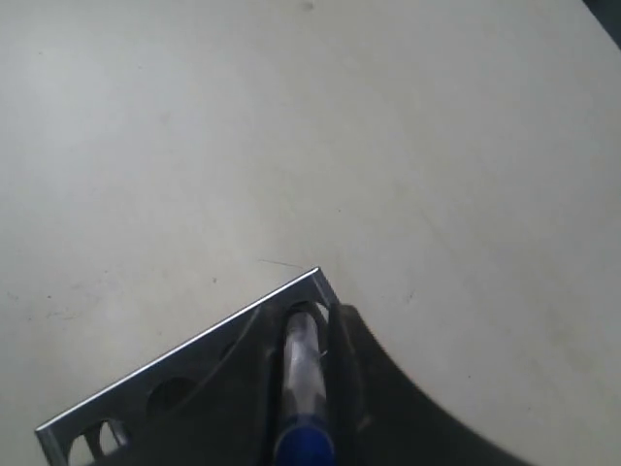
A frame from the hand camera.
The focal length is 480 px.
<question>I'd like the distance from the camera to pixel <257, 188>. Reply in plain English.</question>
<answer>From the lens, pixel <257, 188> is about 27.4 cm away.</answer>
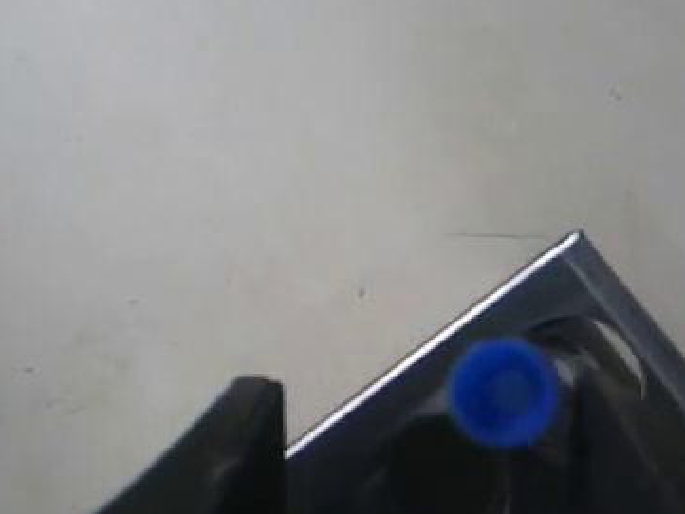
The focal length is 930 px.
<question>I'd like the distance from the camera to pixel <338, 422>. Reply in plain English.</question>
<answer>From the lens, pixel <338, 422> is about 14.4 cm away.</answer>
